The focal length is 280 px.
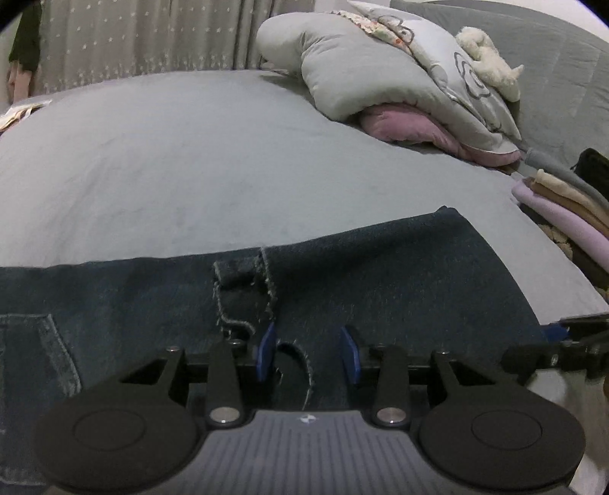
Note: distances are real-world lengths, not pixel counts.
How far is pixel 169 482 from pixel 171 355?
0.06 metres

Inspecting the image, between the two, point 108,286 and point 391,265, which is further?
point 391,265

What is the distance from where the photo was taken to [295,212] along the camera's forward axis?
0.29 metres

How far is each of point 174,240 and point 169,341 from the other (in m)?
0.12

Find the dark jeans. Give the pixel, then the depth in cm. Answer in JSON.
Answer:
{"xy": [343, 274], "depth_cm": 17.8}

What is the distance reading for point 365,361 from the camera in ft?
0.32

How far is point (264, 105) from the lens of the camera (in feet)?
2.01

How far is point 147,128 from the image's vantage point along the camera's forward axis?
41.9cm

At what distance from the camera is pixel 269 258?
0.17m

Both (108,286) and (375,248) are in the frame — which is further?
(375,248)

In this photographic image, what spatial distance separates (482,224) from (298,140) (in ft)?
1.07

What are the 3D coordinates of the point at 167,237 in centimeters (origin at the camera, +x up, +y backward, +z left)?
(2.5, -22.8, 12.2)

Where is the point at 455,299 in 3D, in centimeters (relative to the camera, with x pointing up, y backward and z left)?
(-2.5, -18.4, -10.7)

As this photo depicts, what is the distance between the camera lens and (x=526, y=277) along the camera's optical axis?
0.937 feet

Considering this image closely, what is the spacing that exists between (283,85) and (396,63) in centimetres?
52.6

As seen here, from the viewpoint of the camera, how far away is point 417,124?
20.12 inches

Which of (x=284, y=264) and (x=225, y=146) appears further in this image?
(x=225, y=146)

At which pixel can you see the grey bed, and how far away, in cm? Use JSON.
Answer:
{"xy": [190, 152], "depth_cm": 35.8}

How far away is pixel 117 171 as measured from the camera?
29.5 cm
